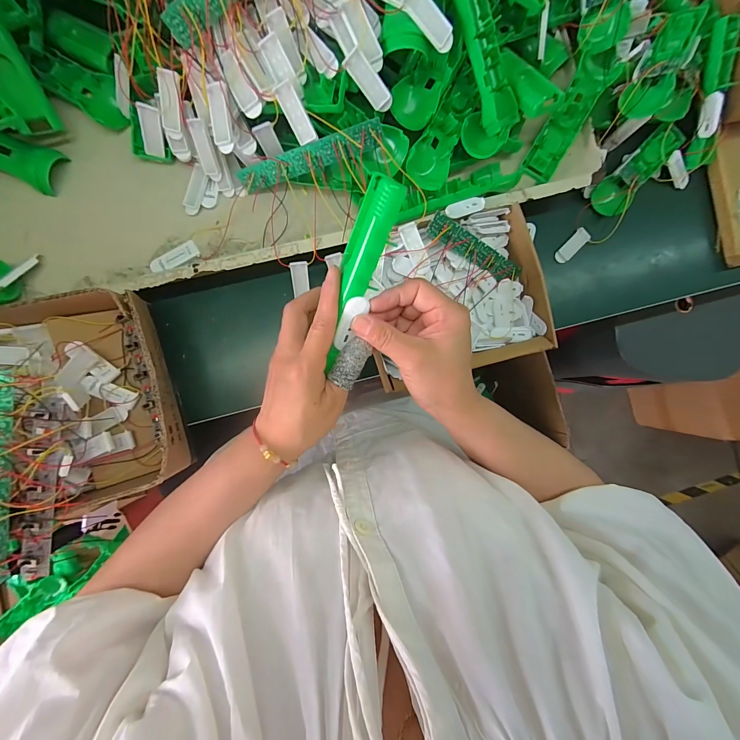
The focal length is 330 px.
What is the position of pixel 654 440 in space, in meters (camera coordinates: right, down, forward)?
(0.961, 0.237, 1.102)

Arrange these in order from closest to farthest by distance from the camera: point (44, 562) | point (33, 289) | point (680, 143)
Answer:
1. point (44, 562)
2. point (33, 289)
3. point (680, 143)

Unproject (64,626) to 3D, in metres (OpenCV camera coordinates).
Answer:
(-0.174, 0.146, 0.186)

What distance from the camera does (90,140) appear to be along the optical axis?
1.231 feet

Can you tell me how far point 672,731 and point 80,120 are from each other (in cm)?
67.1

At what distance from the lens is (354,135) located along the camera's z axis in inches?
12.82

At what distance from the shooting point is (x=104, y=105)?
1.212ft

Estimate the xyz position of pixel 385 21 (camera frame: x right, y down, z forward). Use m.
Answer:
(0.014, -0.326, 0.305)

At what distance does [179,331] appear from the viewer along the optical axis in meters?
0.41

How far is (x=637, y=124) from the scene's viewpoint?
15.97 inches

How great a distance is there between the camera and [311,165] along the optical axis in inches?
13.85

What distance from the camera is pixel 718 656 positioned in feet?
0.50

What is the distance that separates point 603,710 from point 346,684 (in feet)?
0.37

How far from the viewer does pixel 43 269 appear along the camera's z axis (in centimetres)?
36.7

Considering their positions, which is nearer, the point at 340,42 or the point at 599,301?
the point at 340,42

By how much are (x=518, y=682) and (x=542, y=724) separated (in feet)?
0.05

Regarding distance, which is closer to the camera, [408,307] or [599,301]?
[408,307]

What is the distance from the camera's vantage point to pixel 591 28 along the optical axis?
14.16 inches

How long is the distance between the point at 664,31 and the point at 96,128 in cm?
65.7

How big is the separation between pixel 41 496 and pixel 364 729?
1.102 feet

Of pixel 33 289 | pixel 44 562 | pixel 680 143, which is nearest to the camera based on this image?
pixel 44 562

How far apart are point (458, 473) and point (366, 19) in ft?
1.34

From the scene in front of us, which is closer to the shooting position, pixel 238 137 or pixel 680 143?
pixel 238 137
